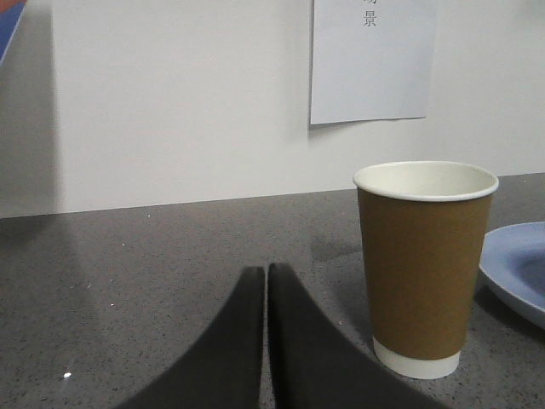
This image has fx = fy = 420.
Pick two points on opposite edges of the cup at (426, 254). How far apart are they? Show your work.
Physical span ≈ 15.0 cm
Edge pixels: (426, 161), (426, 379)
Span in the image = 379 - 161 = 218 px
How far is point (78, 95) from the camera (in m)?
0.61
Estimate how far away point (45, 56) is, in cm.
58.8
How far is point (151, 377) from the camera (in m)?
0.28
